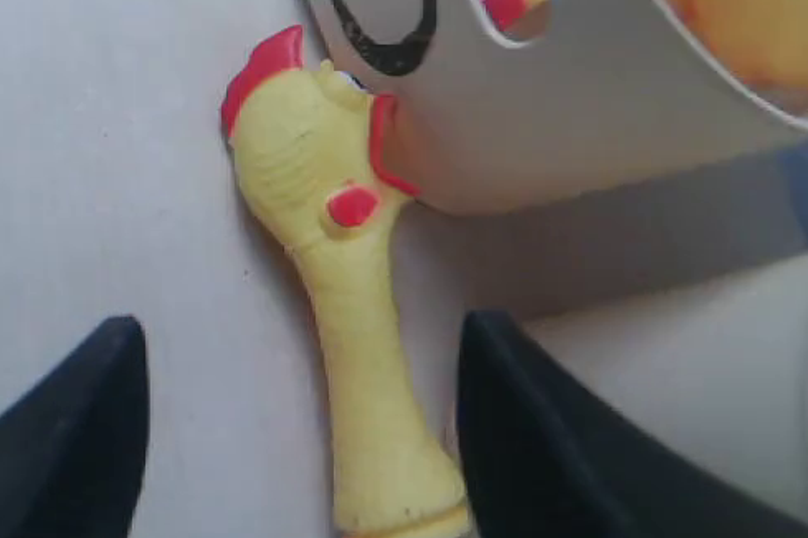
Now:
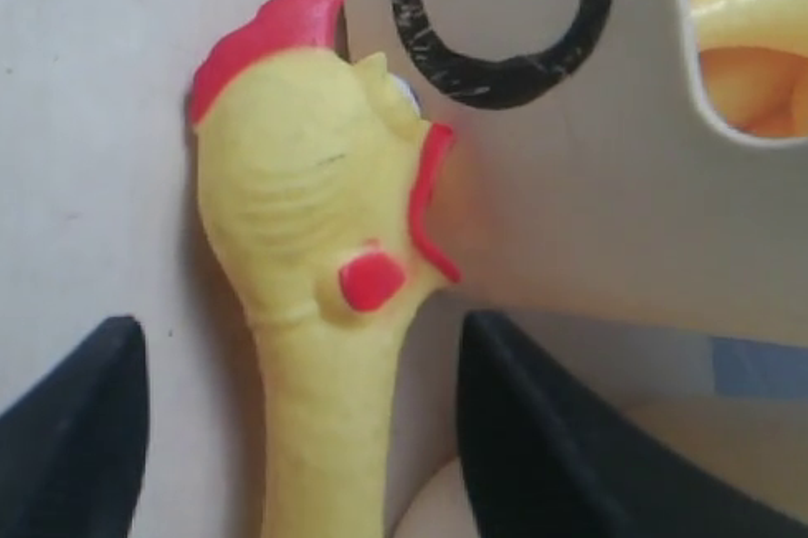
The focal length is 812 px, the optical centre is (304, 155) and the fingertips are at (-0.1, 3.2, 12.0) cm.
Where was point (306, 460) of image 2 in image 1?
[336, 327]
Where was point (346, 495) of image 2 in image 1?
[366, 343]
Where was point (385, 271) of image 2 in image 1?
[360, 198]
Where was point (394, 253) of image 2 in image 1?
[366, 185]
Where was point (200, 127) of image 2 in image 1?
[231, 139]
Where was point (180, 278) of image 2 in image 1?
[243, 235]
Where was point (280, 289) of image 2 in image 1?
[295, 225]
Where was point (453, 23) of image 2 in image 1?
[374, 25]
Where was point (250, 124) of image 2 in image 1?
[251, 127]
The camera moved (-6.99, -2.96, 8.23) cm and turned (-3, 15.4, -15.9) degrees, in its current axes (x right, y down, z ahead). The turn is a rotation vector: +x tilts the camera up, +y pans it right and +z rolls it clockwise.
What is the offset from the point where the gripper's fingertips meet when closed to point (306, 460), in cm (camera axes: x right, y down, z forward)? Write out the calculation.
Same point in image 1: (336, 327)
Lens distortion: small
With the camera's turn undone = (336, 327) rotated by (3, -15.4, 15.9) degrees = (74, 260)
Disparity in x = 74 − 306 = -232 px
Pixels from centre = 74 − 304 = -230 px
Depth = (focal length × move right − pixels from centre × move ahead) ÷ disparity = (812 × (-6.99) − (-230) × 8.23) ÷ (-232) = (-5675.88 − (-1892.9)) ÷ (-232) = -3782.98 ÷ (-232) = 16.3 cm
Right of the camera = (x − centre x) × depth ÷ focal length = (306 − 304) × 16.3 ÷ 812 = 0.0 cm
Down from the camera = (y − centre y) × depth ÷ focal length = (460 − 155) × 16.3 ÷ 812 = 6.1 cm
Offset = (right, down, depth) − fingertips = (0.0, 6.1, 16.3) − (-0.1, 3.2, 12.0) = (0.1, 2.9, 4.3) cm
If I closed now, would that point be between the fingertips? no
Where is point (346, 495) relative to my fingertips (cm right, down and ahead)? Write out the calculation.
Same point in image 1: (366, 343)
Lens distortion: small
With the camera's turn undone = (366, 343) rotated by (3, -15.4, 15.9) degrees = (100, 282)
Disparity in x = 100 − 346 = -246 px
Pixels from centre = 100 − 304 = -204 px
Depth = (focal length × move right − pixels from centre × move ahead) ÷ disparity = (812 × (-6.99) − (-204) × 8.23) ÷ (-246) = (-5675.88 − (-1678.92)) ÷ (-246) = -3996.96 ÷ (-246) = 16.2 cm
Right of the camera = (x − centre x) × depth ÷ focal length = (346 − 304) × 16.2 ÷ 812 = 0.8 cm
Down from the camera = (y − centre y) × depth ÷ focal length = (495 − 155) × 16.2 ÷ 812 = 6.8 cm
Offset = (right, down, depth) − fingertips = (0.8, 6.8, 16.2) − (-0.1, 3.2, 12.0) = (0.9, 3.6, 4.2) cm
If I closed now, would that point be between the fingertips? no
